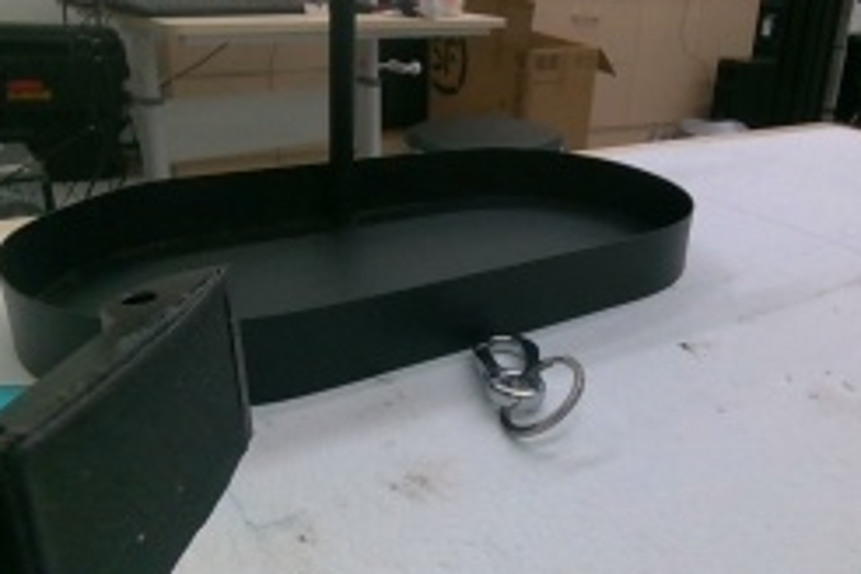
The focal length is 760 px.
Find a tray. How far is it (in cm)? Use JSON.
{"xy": [397, 257], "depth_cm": 35.4}
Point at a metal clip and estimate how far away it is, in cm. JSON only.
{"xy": [509, 365], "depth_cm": 26.9}
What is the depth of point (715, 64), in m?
3.408
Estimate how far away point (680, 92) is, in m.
3.341
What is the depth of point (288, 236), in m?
0.367
